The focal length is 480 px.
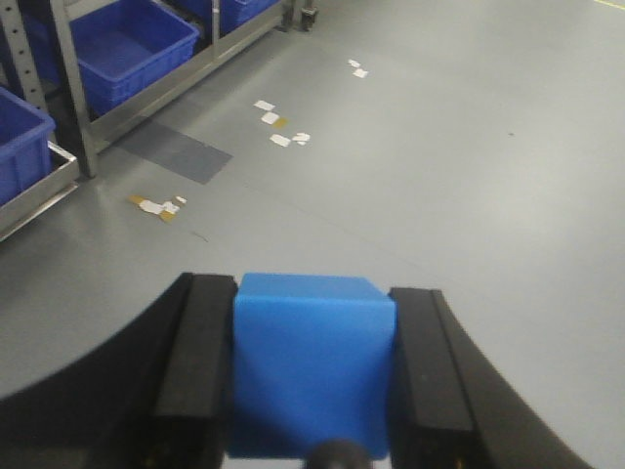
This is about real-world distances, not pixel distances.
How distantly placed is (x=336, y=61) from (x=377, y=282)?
45.67 inches

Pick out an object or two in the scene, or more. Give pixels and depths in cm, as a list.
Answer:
- blue block [312,342]: 10.8 cm

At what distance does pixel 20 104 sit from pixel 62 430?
4.056 feet

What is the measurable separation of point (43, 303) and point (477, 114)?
5.386 ft

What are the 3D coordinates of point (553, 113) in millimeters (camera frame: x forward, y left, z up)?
(1980, -1027, 405)

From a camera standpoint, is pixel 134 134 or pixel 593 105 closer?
pixel 134 134

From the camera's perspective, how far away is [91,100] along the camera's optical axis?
139.2cm

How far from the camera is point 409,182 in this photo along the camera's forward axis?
1.621 metres

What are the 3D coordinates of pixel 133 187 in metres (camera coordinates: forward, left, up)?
(1.419, 0.490, 0.076)

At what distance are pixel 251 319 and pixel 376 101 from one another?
6.257 feet

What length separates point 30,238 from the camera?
1243 millimetres

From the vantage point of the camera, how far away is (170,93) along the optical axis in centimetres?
159.2

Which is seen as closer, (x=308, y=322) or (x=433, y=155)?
(x=308, y=322)

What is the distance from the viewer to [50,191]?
48.20 inches

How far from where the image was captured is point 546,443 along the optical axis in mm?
70

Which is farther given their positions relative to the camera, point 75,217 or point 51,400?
point 75,217

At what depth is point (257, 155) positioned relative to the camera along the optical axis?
1.606 meters

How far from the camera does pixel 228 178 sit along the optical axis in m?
1.506
